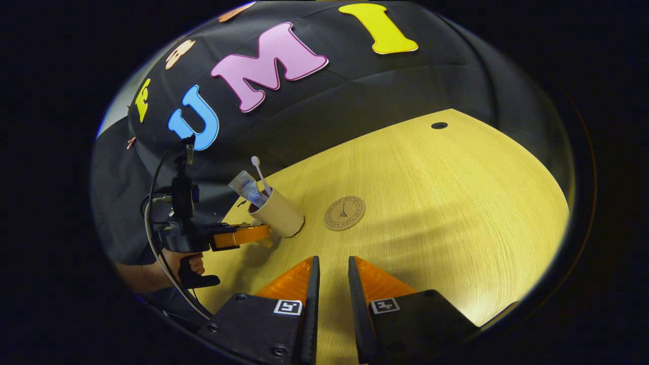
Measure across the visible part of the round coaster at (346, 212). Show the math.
Physical size ≈ 9.1 cm
Opposite edges: (325, 224), (364, 201)
Size in the image = √((364 − 325)² + (224 − 201)²) = 45 px
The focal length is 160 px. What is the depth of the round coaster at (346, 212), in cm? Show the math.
Distance from the camera = focal length × physical size / size in the image = 160 × 9.1 / 45 = 32.4 cm
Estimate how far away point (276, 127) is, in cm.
56.8
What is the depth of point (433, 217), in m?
0.199
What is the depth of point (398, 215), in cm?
24.3
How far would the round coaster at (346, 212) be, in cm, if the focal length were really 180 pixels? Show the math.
Distance from the camera = focal length × physical size / size in the image = 180 × 9.1 / 45 = 36.4 cm
